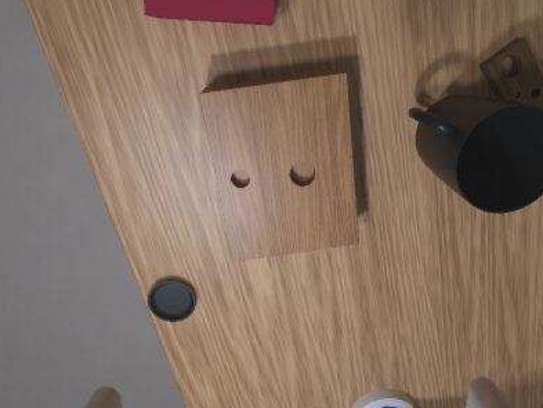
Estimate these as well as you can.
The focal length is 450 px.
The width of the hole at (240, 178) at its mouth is 2 cm.
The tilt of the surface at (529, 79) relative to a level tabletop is 0°.
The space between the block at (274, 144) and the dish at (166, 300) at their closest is 8 cm.
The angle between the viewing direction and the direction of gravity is 20°.
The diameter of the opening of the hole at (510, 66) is 2 cm.
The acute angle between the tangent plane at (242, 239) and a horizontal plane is 0°.
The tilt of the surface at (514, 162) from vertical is 2°.
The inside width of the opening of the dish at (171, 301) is 5 cm.
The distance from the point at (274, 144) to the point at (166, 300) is 23 cm.
